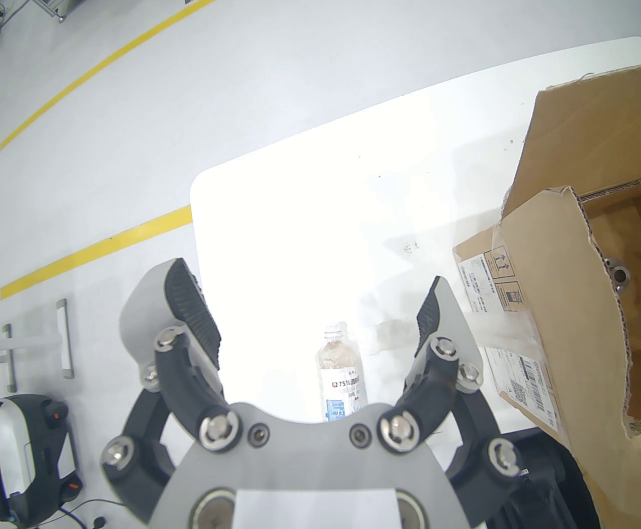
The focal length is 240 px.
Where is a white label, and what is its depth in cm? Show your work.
Location: (341, 386)
Edge pixels: (322, 395), (361, 392)
Apparent span = sqrt((361 - 322)**2 + (395 - 392)**2) = 39 px
Physical span ~ 5.8 cm
Depth = focal length * physical span / apparent span = 240 * 5.8 / 39 = 35.7 cm
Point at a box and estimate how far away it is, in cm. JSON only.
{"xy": [571, 212], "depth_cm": 12.7}
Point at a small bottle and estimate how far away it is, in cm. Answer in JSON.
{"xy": [337, 360], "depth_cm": 36.0}
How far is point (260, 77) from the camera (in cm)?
122.1
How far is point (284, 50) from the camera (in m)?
1.205
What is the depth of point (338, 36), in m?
1.143
